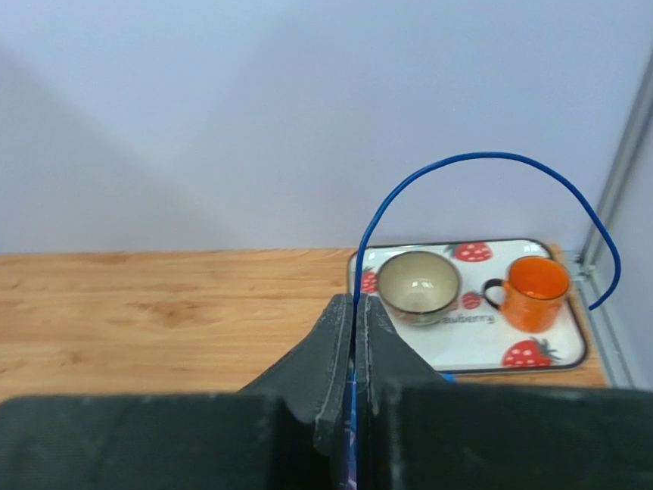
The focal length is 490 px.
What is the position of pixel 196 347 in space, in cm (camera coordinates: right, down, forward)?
(-20.7, 16.5, 79.2)

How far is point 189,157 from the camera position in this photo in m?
0.801

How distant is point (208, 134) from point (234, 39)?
16.1 cm

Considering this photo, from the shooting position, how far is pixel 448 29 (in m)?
0.621

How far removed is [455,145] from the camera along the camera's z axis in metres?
0.738

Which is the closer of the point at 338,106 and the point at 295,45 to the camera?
the point at 295,45

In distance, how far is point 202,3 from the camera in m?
0.629

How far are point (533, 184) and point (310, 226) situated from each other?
385 mm

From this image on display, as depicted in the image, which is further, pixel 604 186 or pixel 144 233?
pixel 144 233

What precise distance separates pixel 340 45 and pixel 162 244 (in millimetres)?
520

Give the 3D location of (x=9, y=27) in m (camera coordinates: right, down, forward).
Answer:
(-0.425, -0.292, 0.677)

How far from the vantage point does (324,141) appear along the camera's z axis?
75.6cm

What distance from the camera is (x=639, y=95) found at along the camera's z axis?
0.648 m

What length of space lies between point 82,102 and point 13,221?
1.114 feet

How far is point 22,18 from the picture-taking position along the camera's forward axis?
66.7cm

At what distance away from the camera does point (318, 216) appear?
0.868 m

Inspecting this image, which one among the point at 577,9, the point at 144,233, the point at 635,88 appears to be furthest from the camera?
the point at 144,233

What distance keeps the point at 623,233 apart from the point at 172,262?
0.785 metres

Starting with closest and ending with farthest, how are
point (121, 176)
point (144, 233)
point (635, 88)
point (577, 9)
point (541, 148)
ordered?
point (577, 9) → point (635, 88) → point (541, 148) → point (121, 176) → point (144, 233)

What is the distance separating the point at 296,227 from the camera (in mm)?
890

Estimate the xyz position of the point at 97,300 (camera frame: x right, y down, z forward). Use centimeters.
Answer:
(-40.9, 9.9, 89.3)

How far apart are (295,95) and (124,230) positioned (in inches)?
17.60
